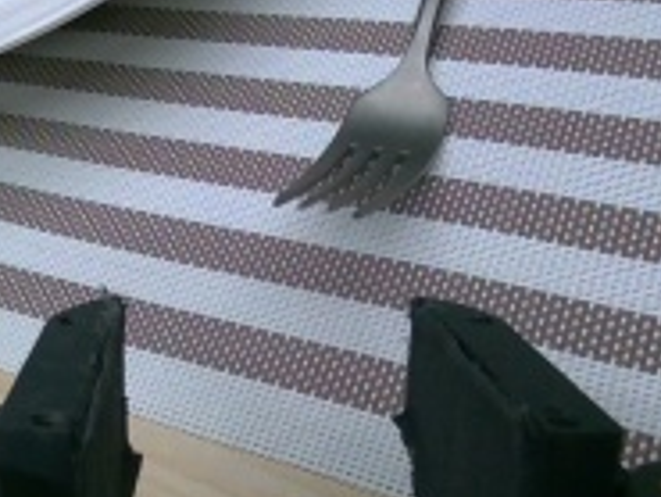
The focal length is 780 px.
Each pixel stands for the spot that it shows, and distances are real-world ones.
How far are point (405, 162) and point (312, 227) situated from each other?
0.96 inches

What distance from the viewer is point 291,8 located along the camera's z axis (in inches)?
8.52

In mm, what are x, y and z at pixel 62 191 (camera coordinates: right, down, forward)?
(-70, -15, 196)

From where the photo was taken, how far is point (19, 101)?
217 mm

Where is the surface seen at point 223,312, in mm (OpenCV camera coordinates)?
(-24, 14, 168)

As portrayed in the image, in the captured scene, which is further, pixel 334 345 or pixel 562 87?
pixel 562 87

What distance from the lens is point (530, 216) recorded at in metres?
0.169

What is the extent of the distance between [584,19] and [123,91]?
0.116 meters

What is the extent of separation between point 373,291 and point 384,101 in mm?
49

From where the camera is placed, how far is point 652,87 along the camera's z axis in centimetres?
18.2

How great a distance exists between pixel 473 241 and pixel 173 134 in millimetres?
81

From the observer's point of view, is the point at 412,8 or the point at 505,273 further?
the point at 412,8

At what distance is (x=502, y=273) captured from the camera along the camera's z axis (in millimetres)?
163

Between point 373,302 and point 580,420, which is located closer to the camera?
point 580,420

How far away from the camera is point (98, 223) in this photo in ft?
0.615

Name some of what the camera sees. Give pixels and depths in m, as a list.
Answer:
- fork (401, 101): 0.188 m

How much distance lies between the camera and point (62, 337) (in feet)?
0.284

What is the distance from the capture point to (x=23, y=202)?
0.196m
